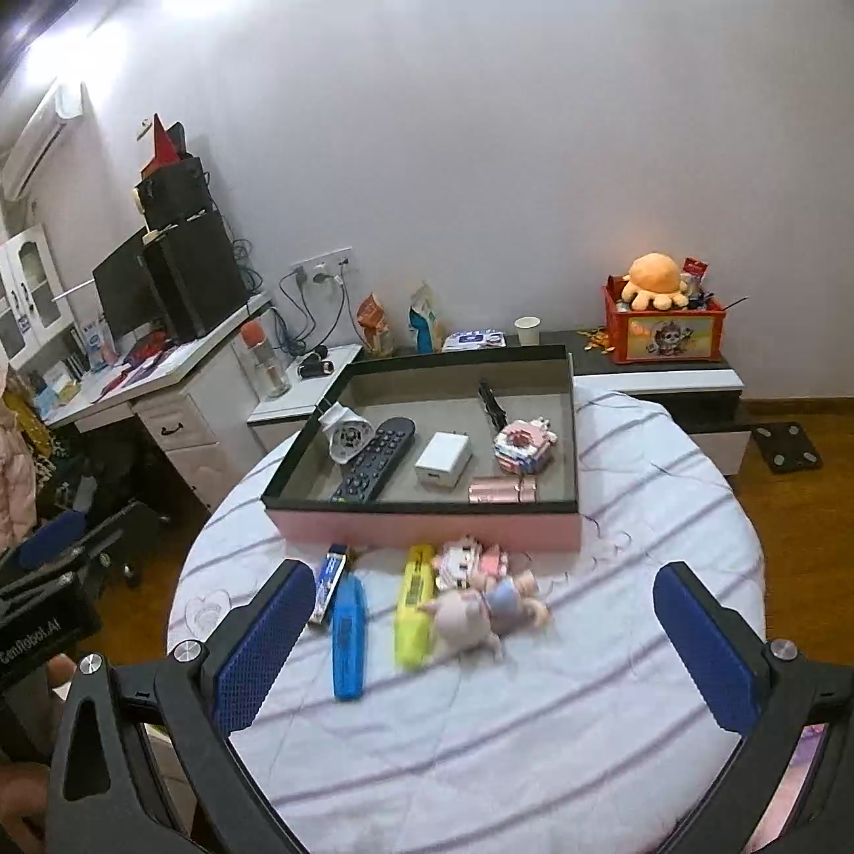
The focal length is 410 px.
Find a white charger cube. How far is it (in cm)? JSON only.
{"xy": [443, 460], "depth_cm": 37.5}
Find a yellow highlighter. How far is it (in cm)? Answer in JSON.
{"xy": [412, 604], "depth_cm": 28.2}
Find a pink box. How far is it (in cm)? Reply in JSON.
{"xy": [423, 529], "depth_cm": 31.3}
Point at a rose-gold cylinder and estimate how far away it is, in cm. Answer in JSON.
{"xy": [502, 490], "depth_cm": 30.5}
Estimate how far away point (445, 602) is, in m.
0.25
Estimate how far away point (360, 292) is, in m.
1.23
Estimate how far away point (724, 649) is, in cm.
6.6
